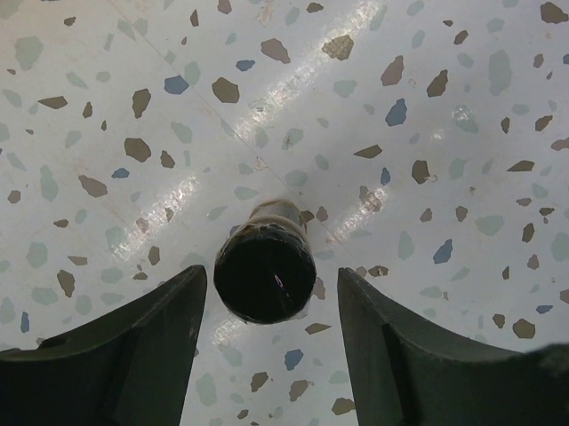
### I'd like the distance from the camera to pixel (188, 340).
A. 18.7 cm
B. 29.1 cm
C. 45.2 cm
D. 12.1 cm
D

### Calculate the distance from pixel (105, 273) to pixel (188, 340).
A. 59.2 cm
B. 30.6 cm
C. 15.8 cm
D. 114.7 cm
C

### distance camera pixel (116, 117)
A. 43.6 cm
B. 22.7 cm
B

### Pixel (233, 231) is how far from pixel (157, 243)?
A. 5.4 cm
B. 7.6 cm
A

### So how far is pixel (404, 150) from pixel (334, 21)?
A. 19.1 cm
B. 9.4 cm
B

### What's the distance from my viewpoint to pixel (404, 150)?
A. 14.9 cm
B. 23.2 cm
B

